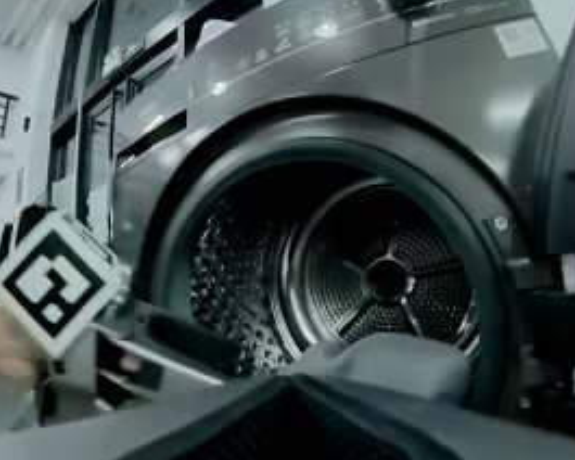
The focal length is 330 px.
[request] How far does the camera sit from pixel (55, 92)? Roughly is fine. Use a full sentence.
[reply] The image puts pixel (55, 92) at a depth of 3569 millimetres.
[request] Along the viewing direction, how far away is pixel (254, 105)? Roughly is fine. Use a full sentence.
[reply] The estimated depth of pixel (254, 105) from the camera is 329 millimetres.
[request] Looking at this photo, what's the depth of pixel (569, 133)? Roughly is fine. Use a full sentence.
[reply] The camera sees pixel (569, 133) at a depth of 145 millimetres.
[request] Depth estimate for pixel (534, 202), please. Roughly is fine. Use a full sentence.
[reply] Judging by eye, pixel (534, 202) is 180 millimetres from the camera.
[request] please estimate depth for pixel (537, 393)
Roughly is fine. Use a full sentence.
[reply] The distance from the camera to pixel (537, 393) is 198 millimetres.
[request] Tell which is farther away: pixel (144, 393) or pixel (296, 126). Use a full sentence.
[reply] Given pixel (144, 393) and pixel (296, 126), the farther one from the lens is pixel (296, 126).
